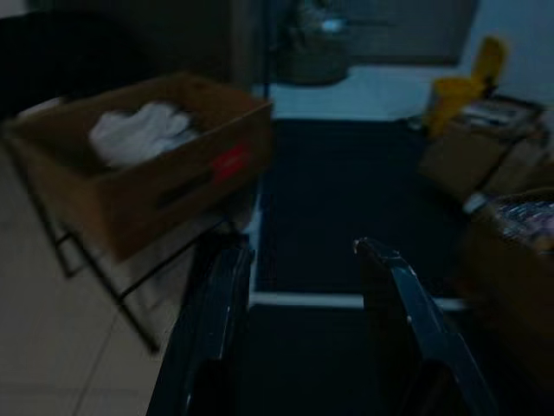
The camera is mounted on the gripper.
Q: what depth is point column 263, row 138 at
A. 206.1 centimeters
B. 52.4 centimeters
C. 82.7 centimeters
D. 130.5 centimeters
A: C
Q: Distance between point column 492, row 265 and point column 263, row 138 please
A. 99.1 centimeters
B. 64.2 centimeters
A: B
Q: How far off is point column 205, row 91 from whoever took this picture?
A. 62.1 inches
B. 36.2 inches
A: B
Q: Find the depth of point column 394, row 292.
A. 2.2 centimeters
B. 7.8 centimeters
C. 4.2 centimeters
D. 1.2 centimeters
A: B
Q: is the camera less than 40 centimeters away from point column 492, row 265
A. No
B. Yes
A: A
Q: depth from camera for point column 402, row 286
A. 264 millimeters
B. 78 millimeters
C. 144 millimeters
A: B
